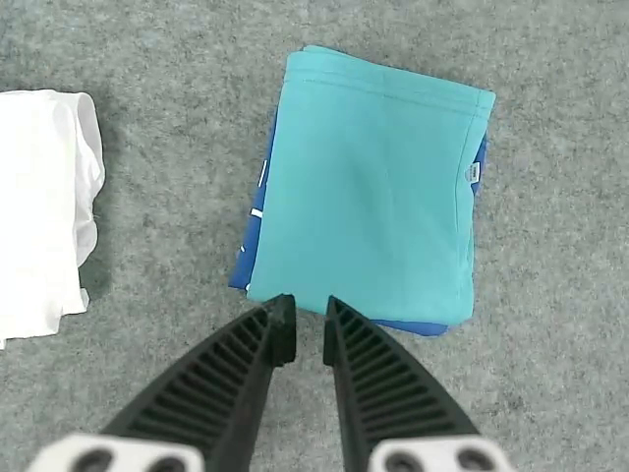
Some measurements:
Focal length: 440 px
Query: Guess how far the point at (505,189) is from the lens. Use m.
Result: 0.358 metres.
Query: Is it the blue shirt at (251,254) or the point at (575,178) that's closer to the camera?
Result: The blue shirt at (251,254).
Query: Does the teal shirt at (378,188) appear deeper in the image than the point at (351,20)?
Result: No.
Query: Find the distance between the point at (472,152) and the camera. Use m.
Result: 0.294 metres.
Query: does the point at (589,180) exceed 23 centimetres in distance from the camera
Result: Yes.
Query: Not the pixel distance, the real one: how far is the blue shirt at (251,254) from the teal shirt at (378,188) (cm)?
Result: 9.4 centimetres.
